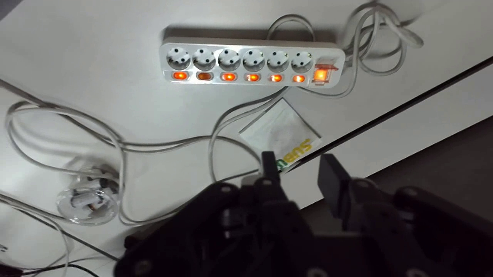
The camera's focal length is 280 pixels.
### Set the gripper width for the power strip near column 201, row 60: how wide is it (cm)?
7.6 cm.

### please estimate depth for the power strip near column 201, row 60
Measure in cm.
49.2 cm.

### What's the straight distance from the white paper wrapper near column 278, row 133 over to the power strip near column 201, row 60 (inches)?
9.3 in.

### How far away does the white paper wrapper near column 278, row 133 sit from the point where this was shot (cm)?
62.7 cm.

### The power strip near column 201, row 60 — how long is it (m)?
0.315 m.

